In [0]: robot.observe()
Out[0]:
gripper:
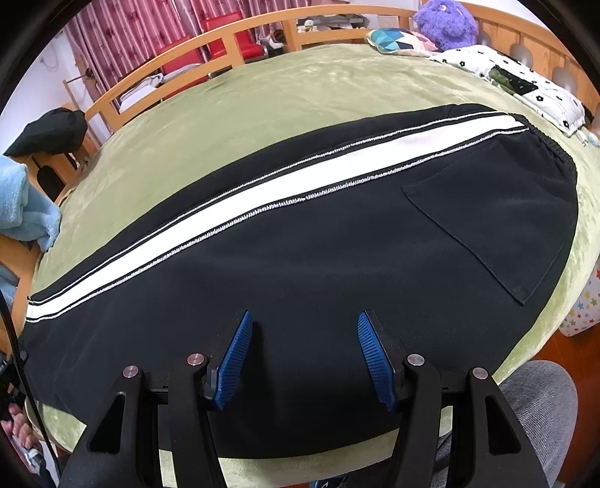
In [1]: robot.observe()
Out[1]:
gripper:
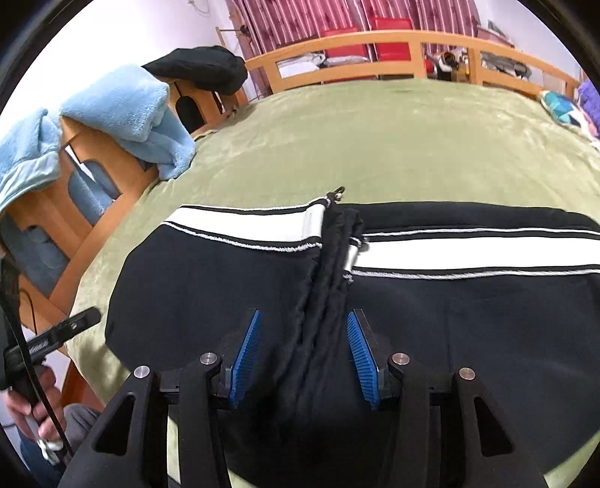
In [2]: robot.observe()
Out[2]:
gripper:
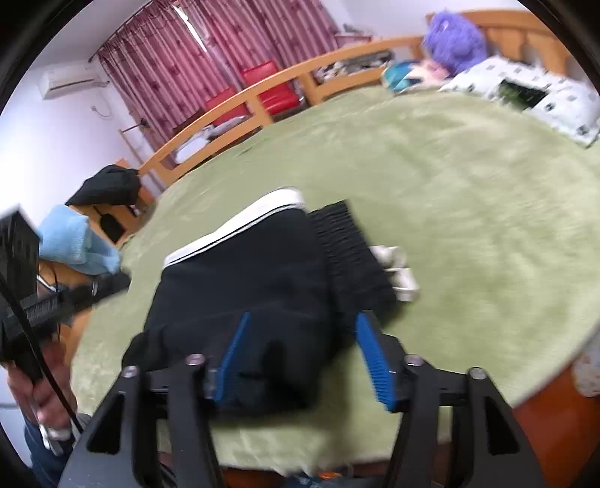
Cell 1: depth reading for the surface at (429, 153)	320 millimeters
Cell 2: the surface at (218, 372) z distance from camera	68 millimeters
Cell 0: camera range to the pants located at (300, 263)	159 millimeters
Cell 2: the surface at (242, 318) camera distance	100 millimeters
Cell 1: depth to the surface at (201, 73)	566 millimeters
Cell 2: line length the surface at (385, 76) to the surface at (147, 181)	2264 millimeters
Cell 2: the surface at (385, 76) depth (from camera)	787 millimeters
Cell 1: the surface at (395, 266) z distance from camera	190 millimeters
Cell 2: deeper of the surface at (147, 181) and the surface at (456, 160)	The surface at (147, 181)
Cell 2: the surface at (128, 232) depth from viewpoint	998 millimeters
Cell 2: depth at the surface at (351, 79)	899 millimeters
